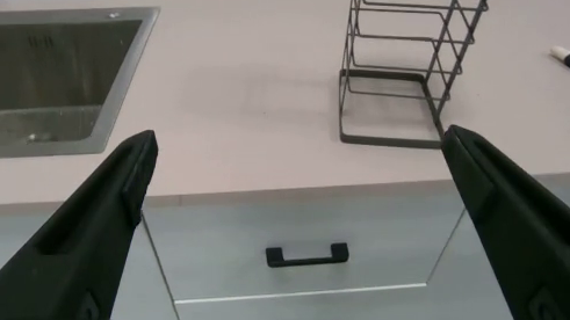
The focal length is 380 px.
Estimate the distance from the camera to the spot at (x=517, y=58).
0.59 m
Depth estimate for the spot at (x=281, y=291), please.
0.51 m
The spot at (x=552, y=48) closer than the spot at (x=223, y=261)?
no
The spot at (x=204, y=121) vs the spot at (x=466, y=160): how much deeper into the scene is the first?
0.32 m
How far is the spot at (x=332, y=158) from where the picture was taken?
0.40 m
